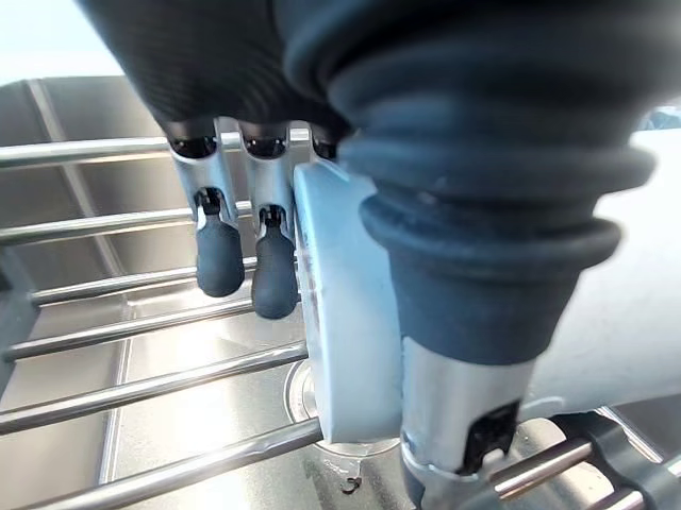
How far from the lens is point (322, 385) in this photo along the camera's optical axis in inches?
3.90

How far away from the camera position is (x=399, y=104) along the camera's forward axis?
0.050 m

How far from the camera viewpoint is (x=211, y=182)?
0.118 meters

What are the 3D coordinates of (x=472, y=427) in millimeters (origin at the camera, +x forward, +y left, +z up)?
(76, -29, -39)

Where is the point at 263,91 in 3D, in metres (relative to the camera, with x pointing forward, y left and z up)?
(0.072, 0.019, 0.038)

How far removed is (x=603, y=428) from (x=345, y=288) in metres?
0.138

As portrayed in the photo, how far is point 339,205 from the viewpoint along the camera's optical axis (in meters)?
0.087

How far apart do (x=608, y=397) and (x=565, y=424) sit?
1.41 inches

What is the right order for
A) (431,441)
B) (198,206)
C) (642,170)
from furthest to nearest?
1. (198,206)
2. (431,441)
3. (642,170)

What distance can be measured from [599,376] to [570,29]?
10.3 cm

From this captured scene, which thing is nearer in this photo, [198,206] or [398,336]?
[398,336]

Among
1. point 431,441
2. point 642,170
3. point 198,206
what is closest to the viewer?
point 642,170

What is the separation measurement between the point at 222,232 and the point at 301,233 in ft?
0.120

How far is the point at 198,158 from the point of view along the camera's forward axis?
10.9 centimetres

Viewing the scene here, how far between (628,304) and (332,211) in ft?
0.290

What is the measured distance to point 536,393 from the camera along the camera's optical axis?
10.5 cm

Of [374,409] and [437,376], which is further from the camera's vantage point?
[374,409]

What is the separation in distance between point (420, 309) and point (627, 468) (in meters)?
0.149

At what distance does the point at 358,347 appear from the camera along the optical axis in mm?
87

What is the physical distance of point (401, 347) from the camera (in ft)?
0.272

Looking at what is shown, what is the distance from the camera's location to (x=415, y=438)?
0.085 m

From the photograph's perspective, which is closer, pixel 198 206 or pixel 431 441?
pixel 431 441

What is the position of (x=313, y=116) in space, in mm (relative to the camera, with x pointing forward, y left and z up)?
(80, 9, 37)
